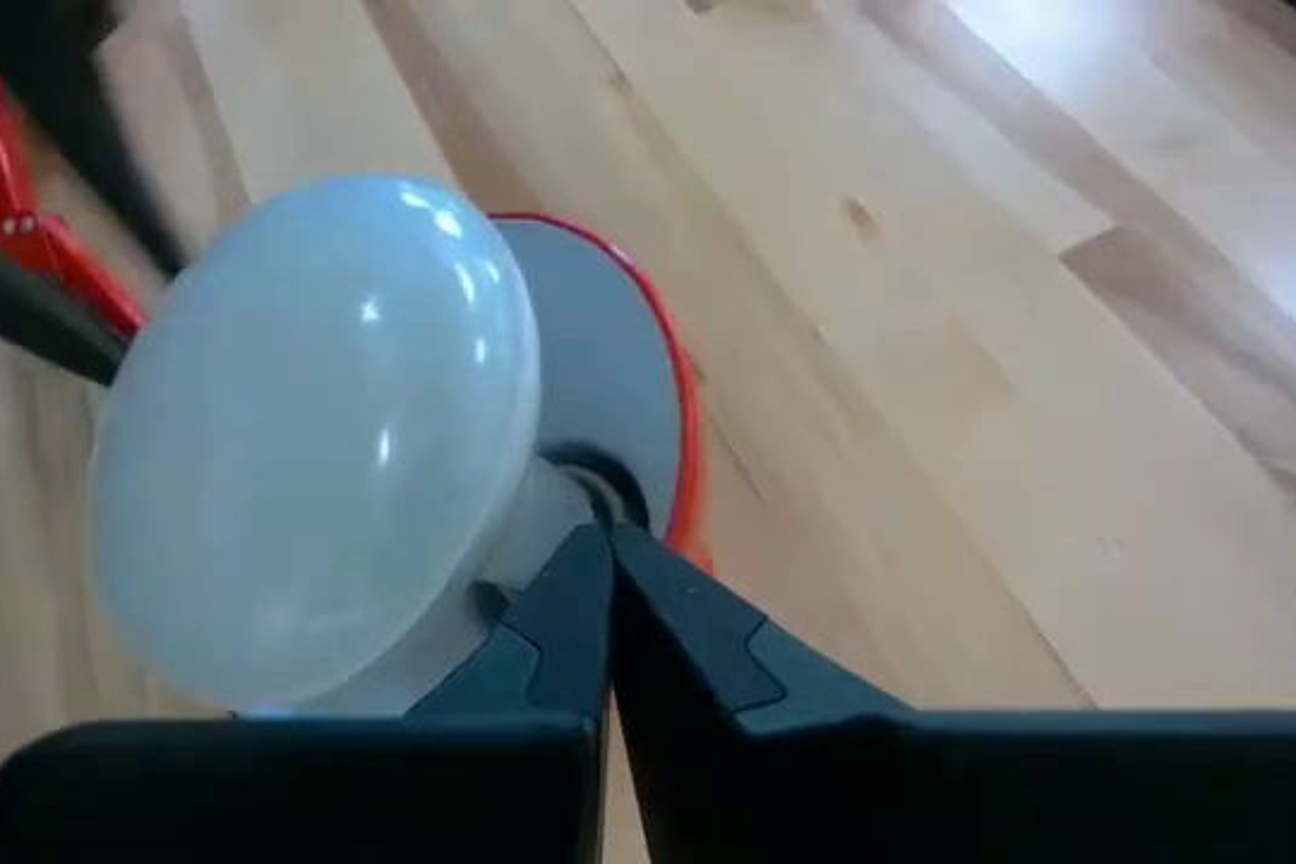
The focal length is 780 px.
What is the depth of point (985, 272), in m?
0.291
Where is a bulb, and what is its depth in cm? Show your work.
Location: (322, 421)
Opposite edges: (118, 625), (509, 253)
Apparent span = sqrt((509 - 118)^2 + (625 - 253)^2) = 540 px
Real span: about 8.9 cm
Depth = focal length * real span / apparent span = 780 * 8.9 / 540 = 12.9 cm
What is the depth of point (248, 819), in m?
0.035
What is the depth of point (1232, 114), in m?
0.300
